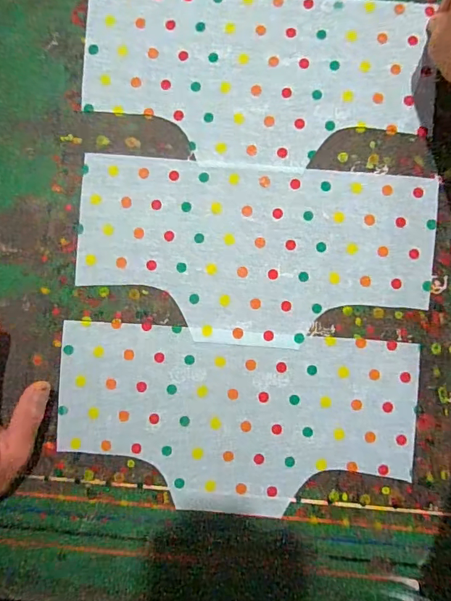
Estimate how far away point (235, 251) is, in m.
0.39
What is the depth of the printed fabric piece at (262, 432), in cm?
39.6
